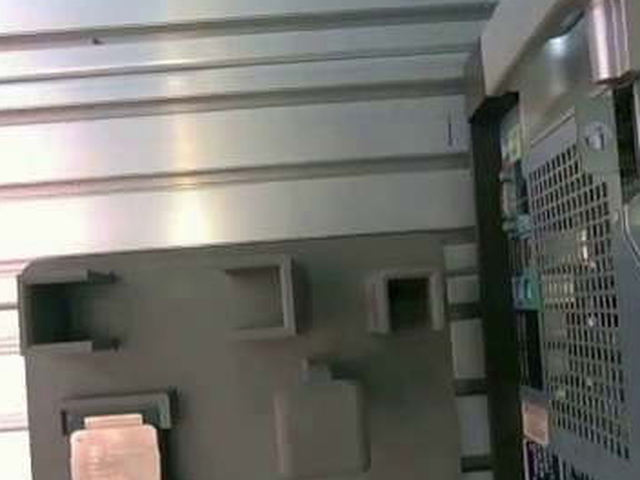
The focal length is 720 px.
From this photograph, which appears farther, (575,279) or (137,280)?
(137,280)

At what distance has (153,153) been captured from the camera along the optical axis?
0.38 m

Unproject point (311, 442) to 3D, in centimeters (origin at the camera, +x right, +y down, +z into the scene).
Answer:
(-0.3, 6.5, 22.6)

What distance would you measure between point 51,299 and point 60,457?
81mm

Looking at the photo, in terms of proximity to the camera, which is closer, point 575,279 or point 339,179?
point 575,279

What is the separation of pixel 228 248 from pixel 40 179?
4.15 inches

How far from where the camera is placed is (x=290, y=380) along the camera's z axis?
0.36 meters

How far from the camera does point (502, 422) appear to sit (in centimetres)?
35.3

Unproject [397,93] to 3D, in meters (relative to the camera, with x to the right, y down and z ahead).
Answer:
(0.041, -0.077, 0.385)

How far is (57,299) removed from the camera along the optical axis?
0.36 metres

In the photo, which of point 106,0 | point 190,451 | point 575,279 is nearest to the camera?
point 575,279

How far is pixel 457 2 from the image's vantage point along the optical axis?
38.9 cm

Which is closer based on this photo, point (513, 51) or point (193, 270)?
point (513, 51)

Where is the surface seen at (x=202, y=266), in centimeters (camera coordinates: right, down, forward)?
(-6.0, 1.4, 37.0)

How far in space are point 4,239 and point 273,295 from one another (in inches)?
5.67

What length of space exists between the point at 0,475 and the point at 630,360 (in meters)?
0.31

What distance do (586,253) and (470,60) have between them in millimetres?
136

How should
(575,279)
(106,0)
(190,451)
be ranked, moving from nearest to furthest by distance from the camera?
(575,279), (190,451), (106,0)

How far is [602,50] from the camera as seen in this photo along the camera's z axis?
0.22 m

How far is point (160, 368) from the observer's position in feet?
1.20

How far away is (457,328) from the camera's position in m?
0.37

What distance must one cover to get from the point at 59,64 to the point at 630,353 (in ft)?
1.03

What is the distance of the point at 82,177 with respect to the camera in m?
0.38
